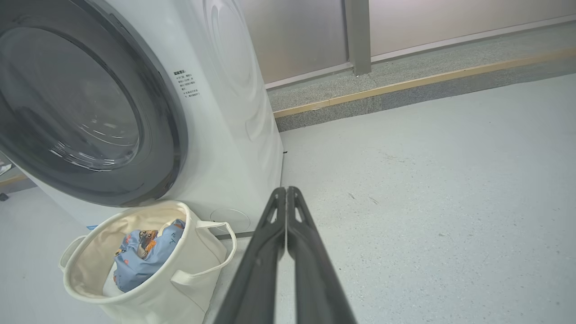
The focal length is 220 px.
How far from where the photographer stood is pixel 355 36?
111.3 centimetres

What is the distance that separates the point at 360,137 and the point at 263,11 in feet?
2.716

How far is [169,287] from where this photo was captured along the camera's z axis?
1.350ft

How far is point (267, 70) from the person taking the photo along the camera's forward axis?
1.312m

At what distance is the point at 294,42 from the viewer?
1.224 m

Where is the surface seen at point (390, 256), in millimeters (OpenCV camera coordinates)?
(250, 229, 519)

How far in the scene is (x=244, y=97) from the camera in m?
0.567

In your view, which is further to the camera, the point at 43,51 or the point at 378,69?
the point at 378,69

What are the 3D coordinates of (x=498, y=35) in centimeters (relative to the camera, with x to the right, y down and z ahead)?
(115.4, -67.6, 112.8)

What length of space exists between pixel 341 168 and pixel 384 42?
0.856m

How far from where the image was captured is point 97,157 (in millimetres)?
529

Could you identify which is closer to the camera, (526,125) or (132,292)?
(132,292)

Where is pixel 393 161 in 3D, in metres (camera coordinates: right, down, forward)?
(0.386, 0.005, 0.784)

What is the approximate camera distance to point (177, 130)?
1.352ft

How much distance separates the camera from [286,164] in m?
0.930

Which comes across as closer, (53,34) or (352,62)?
(53,34)

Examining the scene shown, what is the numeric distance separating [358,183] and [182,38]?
63.0cm

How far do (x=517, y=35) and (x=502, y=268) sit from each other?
1.417 m

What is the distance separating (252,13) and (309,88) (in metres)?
0.490

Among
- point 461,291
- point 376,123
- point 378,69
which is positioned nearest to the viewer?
point 461,291

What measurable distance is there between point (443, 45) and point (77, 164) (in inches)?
64.56

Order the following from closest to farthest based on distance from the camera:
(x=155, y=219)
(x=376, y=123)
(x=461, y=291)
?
(x=461, y=291), (x=155, y=219), (x=376, y=123)

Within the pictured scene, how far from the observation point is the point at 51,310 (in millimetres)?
628
